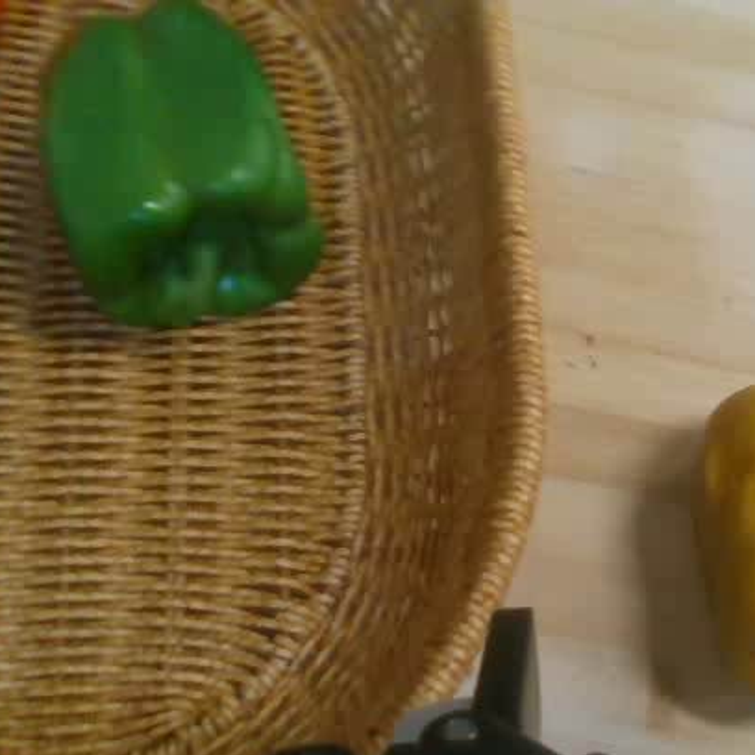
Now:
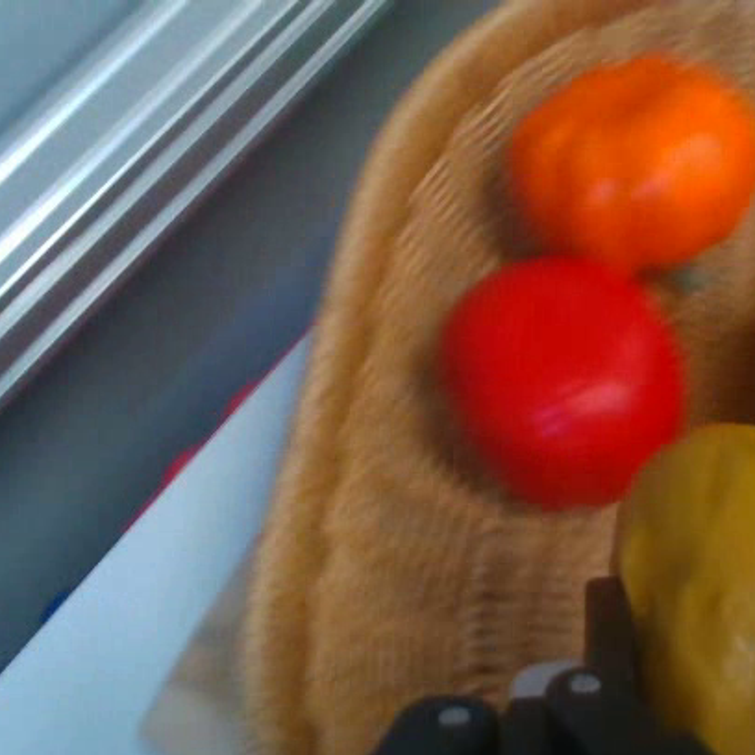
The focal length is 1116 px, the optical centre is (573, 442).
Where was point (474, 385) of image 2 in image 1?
out of view
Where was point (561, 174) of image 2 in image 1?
out of view
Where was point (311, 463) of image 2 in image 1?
out of view
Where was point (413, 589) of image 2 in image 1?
out of view
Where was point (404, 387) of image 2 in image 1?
out of view
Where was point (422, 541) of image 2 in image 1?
out of view
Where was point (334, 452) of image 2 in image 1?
out of view
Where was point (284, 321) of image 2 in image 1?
out of view
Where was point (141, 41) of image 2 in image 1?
out of view
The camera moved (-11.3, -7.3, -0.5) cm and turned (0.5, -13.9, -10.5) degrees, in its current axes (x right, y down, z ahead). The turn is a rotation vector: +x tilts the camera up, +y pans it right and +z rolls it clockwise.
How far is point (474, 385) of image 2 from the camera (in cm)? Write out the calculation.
In image 1: out of view, so can't triangulate
Estimated depth ~ 32.5 cm
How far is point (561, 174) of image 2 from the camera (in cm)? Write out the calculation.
In image 1: out of view, so can't triangulate
Estimated depth ~ 34.9 cm
